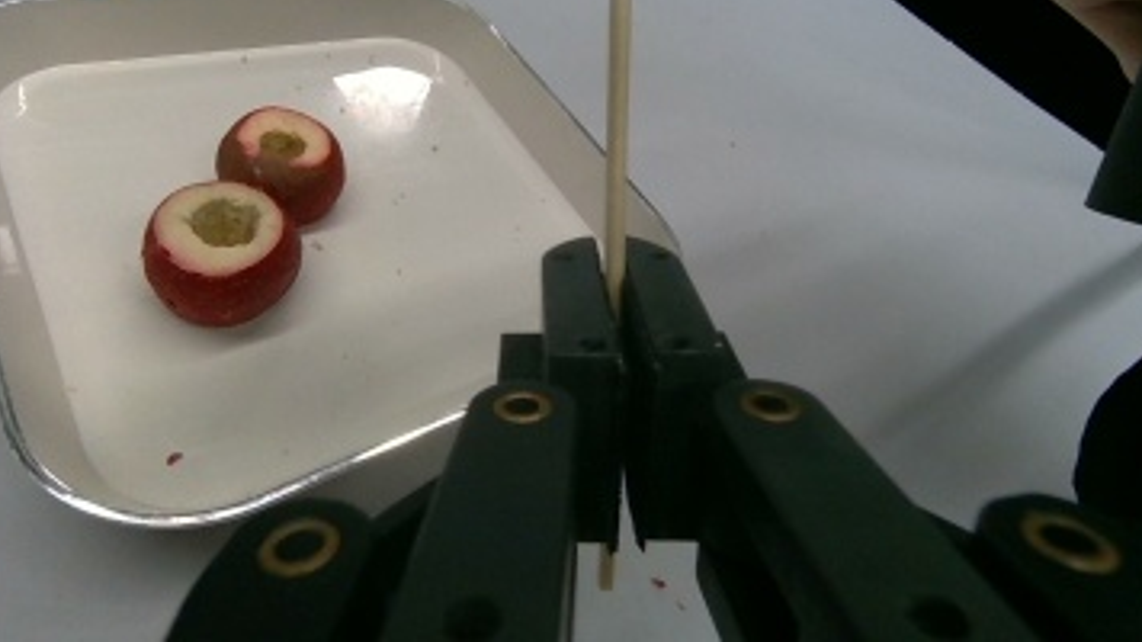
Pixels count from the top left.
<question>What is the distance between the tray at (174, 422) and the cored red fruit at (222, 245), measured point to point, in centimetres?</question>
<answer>around 3.6 cm</answer>
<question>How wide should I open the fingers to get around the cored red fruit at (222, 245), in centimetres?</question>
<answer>around 3.0 cm</answer>
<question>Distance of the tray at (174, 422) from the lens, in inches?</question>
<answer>around 5.3 in</answer>
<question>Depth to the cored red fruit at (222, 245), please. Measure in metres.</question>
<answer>around 0.142 m</answer>
